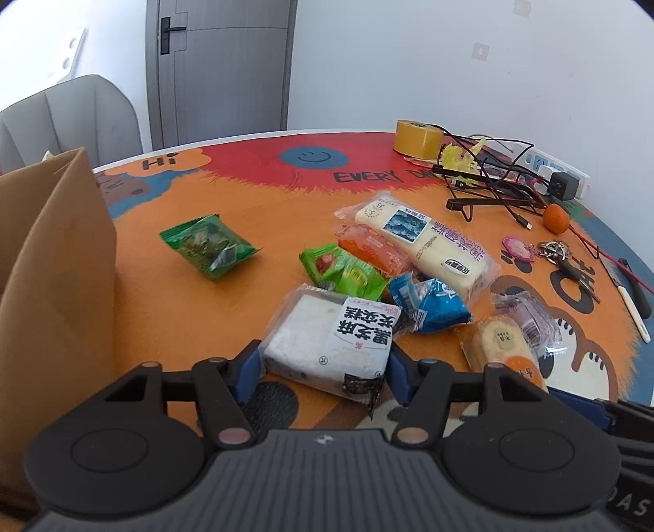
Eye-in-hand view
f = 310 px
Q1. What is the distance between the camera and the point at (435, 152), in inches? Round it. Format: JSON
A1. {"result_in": 17}

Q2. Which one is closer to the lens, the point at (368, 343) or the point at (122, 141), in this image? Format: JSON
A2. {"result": "point at (368, 343)"}

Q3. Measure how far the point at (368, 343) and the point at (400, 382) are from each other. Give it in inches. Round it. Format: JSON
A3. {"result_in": 1}

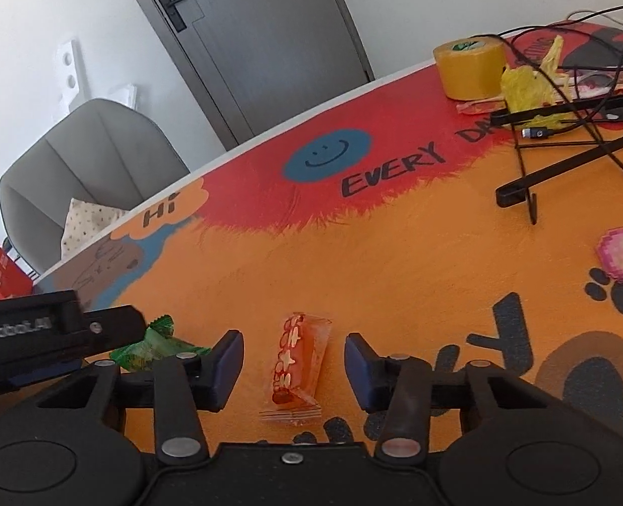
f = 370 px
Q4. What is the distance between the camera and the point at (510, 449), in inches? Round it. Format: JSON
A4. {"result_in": 2}

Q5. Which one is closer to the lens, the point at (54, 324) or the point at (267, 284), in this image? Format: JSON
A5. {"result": "point at (54, 324)"}

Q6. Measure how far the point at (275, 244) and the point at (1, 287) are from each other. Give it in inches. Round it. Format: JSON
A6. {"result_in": 16}

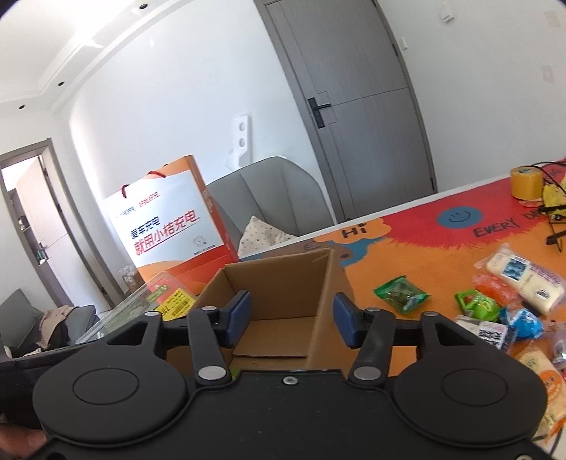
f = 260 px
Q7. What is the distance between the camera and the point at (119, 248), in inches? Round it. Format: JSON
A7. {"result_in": 94}

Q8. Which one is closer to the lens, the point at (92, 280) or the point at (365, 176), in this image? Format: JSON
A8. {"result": "point at (365, 176)"}

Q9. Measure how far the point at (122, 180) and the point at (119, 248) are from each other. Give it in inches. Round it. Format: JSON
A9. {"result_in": 30}

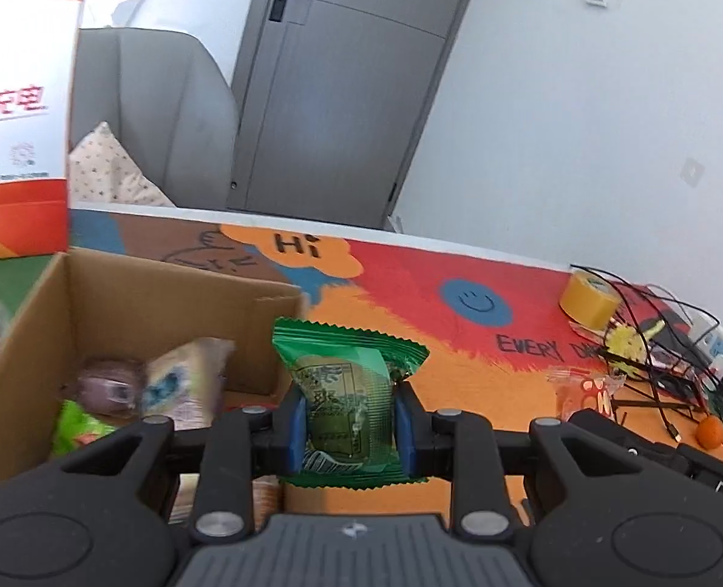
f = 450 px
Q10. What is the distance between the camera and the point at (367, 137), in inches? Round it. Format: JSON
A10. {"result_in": 77}

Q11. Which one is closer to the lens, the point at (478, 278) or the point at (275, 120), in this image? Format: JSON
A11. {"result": "point at (478, 278)"}

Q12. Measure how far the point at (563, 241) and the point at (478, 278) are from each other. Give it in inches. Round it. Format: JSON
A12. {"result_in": 27}

